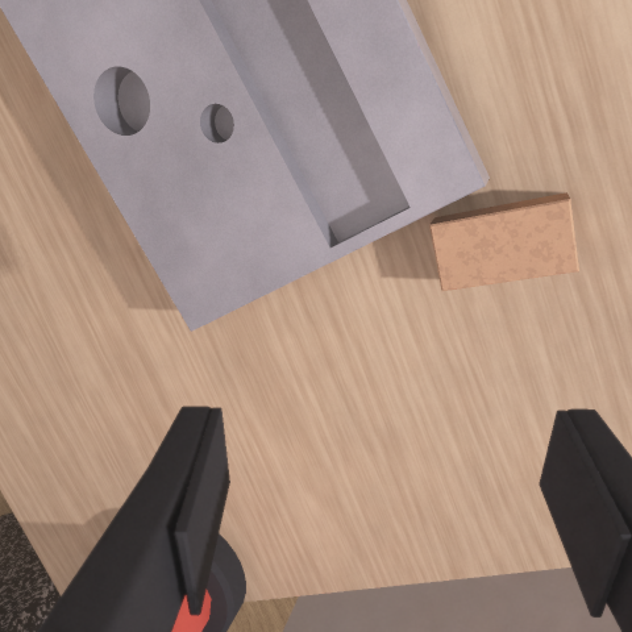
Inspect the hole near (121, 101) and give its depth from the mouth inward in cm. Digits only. 1.7
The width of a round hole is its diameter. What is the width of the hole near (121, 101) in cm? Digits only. 2.8
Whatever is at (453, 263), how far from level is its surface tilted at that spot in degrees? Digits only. 0
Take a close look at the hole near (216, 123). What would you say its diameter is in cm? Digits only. 1.6
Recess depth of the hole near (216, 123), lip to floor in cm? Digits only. 1.3
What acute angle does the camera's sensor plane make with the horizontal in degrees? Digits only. 27
